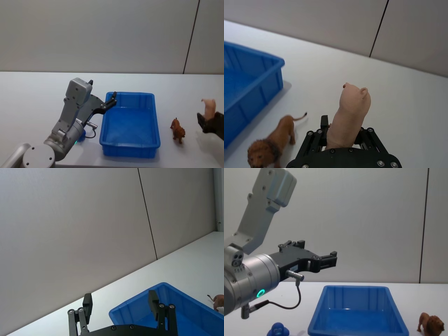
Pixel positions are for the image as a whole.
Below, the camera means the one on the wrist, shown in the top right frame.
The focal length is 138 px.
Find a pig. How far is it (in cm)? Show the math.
Location: (351, 108)
Edge pixels: (335, 115), (362, 123)
Span in the image = √((362 - 335)² + (123 - 115)²) = 28 px
Real span ≈ 2.7 cm
Distance = focal length × real span / span in the image = 138 × 2.7 / 28 = 13.3 cm
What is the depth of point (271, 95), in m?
0.280
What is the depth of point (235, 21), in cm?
55.6
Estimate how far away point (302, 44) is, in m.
0.490
